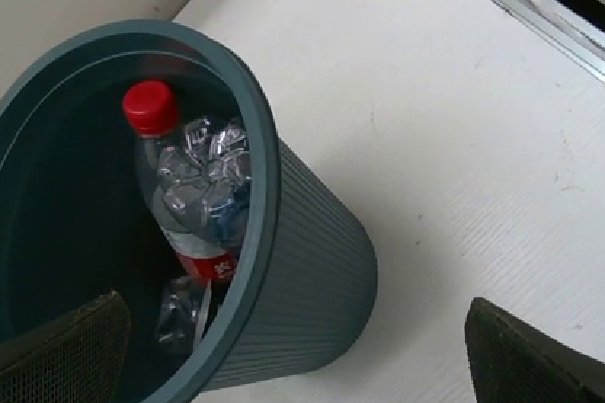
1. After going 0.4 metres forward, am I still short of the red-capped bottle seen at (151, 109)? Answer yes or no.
No.
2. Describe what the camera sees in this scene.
A dark, ribbed bin stands on a pale, slightly marked floor, with clear plastic bottles and other bits of litter inside it. Two dark gripper fingers reach in from the lower left and lower right corners.
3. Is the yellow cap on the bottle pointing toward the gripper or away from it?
The cap is red, not yellow.
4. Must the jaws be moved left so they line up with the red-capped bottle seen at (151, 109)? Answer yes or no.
Yes.
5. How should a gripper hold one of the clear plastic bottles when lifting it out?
Grip it gently, since the thin plastic can crumple, and lift it clear of the rim.
